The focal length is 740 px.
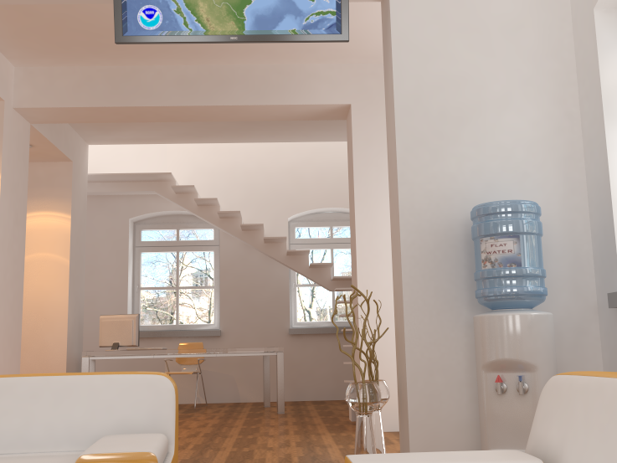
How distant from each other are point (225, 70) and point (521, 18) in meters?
3.21

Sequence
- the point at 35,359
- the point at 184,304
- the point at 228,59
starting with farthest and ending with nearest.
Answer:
the point at 184,304, the point at 35,359, the point at 228,59

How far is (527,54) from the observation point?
4.51 m

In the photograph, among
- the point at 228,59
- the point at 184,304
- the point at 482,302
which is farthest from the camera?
the point at 184,304

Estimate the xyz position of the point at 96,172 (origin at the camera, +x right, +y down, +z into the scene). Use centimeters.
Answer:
(-309, -87, 1079)

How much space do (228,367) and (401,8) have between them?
696 centimetres

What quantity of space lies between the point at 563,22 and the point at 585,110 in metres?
0.60

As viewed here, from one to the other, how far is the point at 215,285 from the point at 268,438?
489cm

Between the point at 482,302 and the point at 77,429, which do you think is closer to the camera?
the point at 77,429

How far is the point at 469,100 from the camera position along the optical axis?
4.45 metres

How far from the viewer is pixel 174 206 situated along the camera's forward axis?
10.8 meters

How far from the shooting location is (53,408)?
2970 mm

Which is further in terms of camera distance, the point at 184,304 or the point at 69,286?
the point at 184,304

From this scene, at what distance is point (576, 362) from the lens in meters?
4.23

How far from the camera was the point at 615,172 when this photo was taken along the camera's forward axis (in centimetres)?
410

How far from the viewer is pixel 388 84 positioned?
182 inches

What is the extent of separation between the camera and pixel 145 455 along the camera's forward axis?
2.42 meters

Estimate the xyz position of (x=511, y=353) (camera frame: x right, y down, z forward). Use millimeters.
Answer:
(1031, 619, 3783)

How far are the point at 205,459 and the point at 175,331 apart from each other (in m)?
5.39

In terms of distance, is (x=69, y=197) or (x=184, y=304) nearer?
(x=69, y=197)

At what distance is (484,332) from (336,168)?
7.21 metres

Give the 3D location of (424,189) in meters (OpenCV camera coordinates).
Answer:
(0.68, -0.25, 4.35)

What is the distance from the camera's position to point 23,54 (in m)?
6.61
